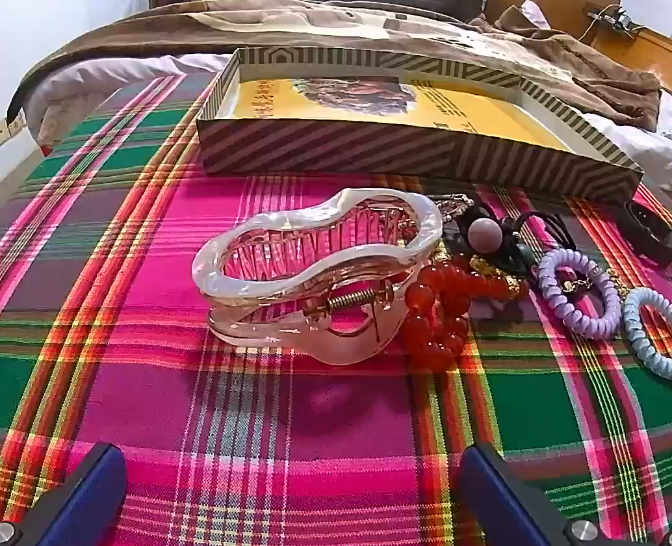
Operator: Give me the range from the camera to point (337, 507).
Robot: 9.6 cm.
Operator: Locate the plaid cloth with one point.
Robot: (301, 525)
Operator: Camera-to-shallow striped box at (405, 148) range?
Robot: 22.0 cm.
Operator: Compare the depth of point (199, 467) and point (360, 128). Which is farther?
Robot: Point (360, 128).
